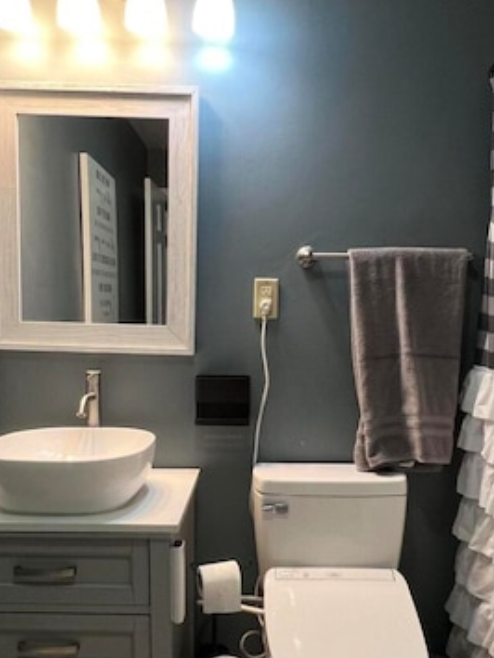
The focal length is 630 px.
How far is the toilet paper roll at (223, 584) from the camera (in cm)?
164.1
